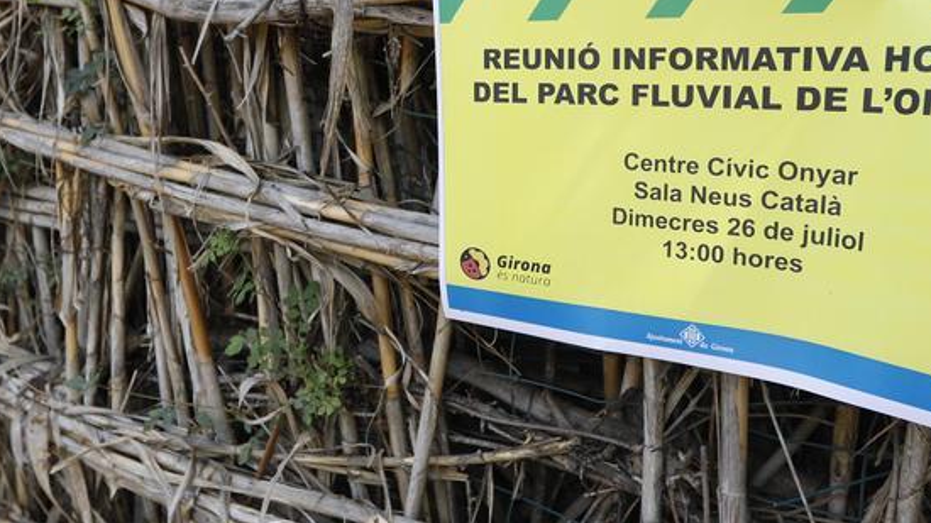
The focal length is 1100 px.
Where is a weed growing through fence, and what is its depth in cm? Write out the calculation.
Pixel: (297, 357)
Edges: (285, 297), (334, 413)
Size in the image = sqrt((334 - 285)**2 + (413 - 297)**2) = 126 px
Actual size ~ 11.2 cm
Distance = focal length * actual size / size in the image = 1100 * 11.2 / 126 = 97.8 cm
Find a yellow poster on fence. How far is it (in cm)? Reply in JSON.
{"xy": [786, 149], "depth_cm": 71.4}
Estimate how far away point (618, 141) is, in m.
0.779
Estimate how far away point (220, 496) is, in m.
1.006
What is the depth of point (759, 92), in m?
0.719
